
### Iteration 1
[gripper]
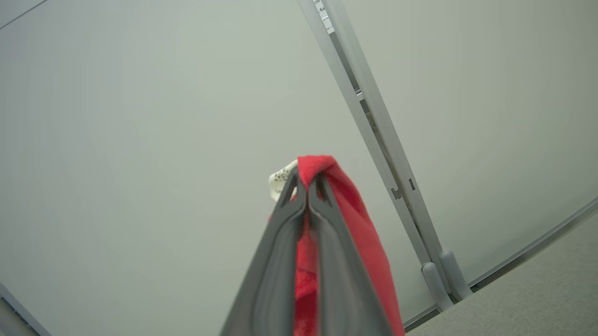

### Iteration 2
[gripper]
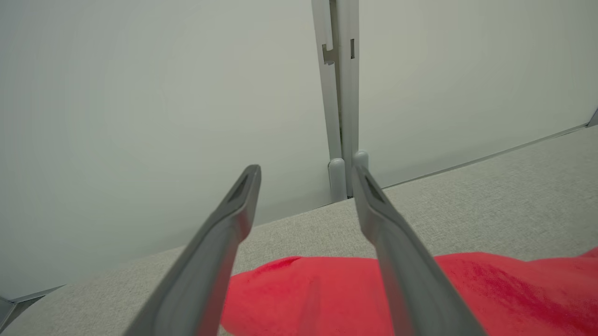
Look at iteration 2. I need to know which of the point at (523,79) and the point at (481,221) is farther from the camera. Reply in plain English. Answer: The point at (523,79) lies farther out.
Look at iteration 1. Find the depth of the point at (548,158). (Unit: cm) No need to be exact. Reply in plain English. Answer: 62 centimeters, roughly.
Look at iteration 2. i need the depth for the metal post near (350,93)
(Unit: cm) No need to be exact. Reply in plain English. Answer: Its depth is about 47 centimeters.
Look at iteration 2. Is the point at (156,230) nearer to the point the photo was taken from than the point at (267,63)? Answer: nope
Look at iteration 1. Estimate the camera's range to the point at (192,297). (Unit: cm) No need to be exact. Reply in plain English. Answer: 57 centimeters.
